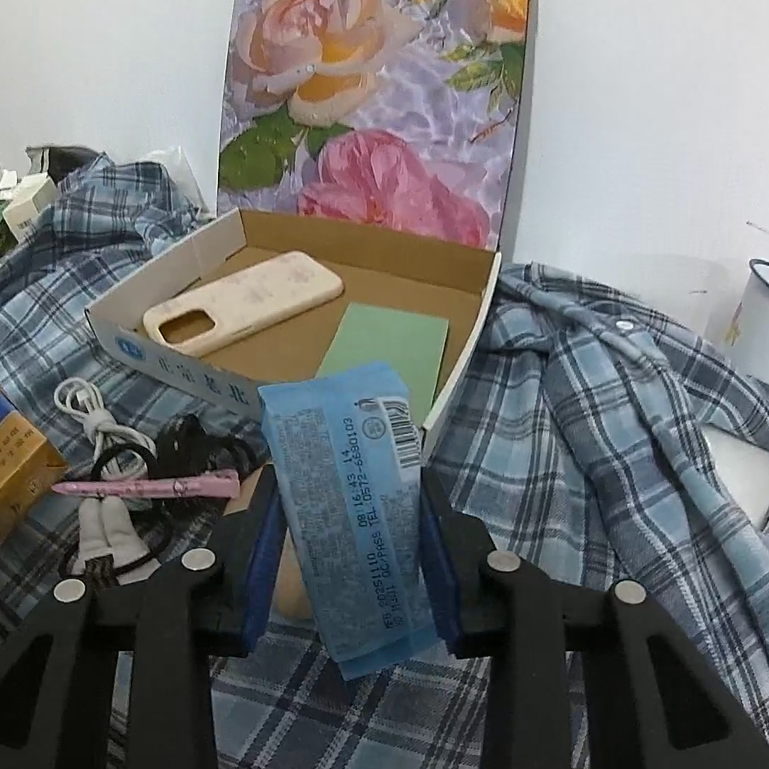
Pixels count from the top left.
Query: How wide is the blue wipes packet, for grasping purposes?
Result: 3.2 centimetres
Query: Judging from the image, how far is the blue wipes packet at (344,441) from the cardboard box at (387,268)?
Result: 25.8 centimetres
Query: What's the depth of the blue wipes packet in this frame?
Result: 10.3 centimetres
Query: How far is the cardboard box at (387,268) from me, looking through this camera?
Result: 34.0 centimetres
